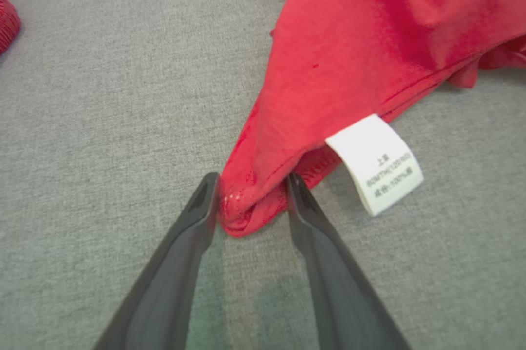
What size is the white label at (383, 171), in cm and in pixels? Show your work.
Real size ≈ 3.2 cm
Opposite edges: (355, 123), (400, 199)
Apparent size = √((400 − 355)² + (199 − 123)²) = 88 px
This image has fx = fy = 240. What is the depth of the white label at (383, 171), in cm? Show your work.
Distance = focal length × real size / apparent size = 240 × 3.2 / 88 = 8.7 cm
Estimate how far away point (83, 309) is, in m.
0.091
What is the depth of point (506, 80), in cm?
12.1
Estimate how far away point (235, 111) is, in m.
0.123
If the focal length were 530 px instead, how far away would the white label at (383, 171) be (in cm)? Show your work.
Distance = focal length × real size / apparent size = 530 × 3.2 / 88 = 19.3 cm
